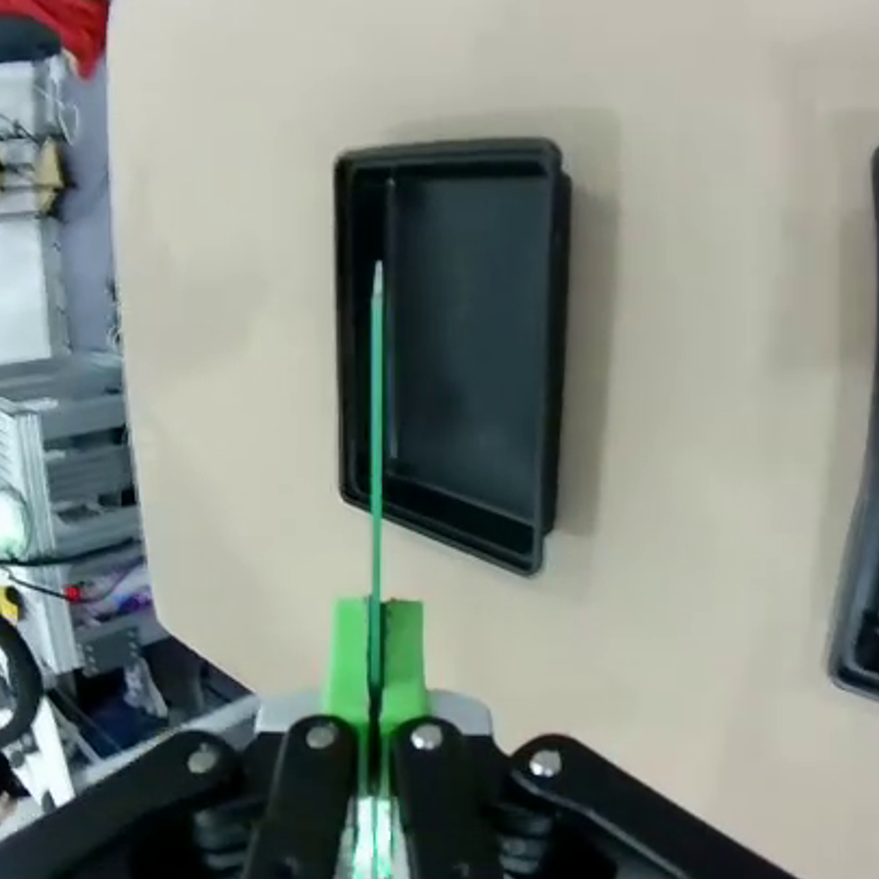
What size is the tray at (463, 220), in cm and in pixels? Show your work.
Real span ≈ 18.9 cm
Opposite edges: (452, 144), (452, 543)
Span in the image = 543 - 144 = 399 px
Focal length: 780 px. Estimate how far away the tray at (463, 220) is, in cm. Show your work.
Depth = focal length · real span / span in the image = 780 · 18.9 / 399 = 36.9 cm
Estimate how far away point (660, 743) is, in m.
0.333
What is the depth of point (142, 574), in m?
2.072
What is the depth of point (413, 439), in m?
0.422
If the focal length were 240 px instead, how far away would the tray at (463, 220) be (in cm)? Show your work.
Depth = focal length · real span / span in the image = 240 · 18.9 / 399 = 11.4 cm
